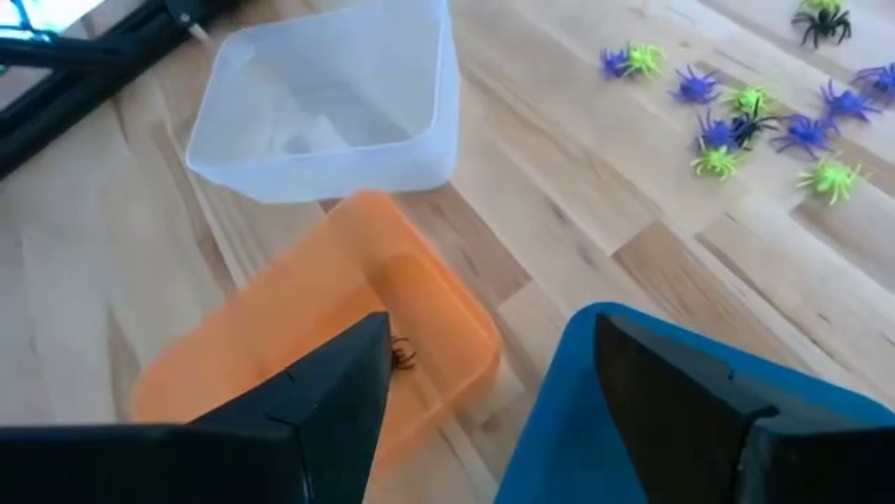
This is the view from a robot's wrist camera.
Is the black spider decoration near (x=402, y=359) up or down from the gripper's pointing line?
down

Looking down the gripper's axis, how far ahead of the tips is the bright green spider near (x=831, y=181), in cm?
16.0

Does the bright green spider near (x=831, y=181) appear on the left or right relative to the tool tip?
right

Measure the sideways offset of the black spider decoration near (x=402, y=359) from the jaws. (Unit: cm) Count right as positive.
-4.5

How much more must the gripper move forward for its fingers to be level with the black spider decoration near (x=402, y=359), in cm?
14.9

